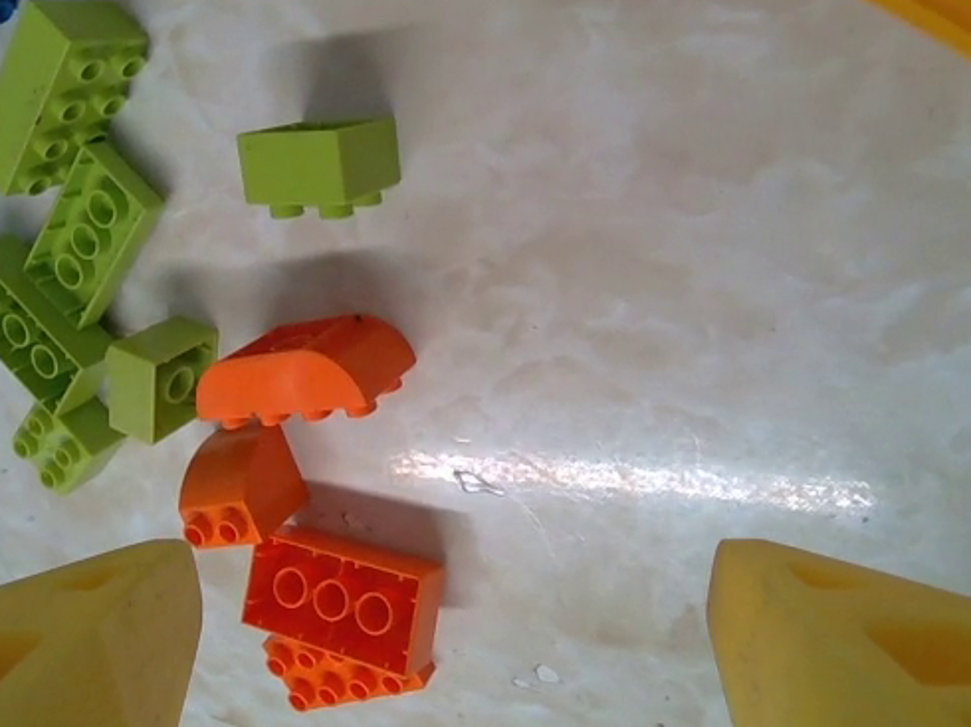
Prompt: In photo terms, if a rope tied to the orange lego located at <312, 369> is pulled rightwards, does the orange lego located at <312, 369> move toward the centre or away from the centre?
A: toward the centre
B: away from the centre
Response: A

Prompt: Which border of the frame, left or right, lies furthest from the orange lego located at <312, 369>?
A: right
B: left
Response: A

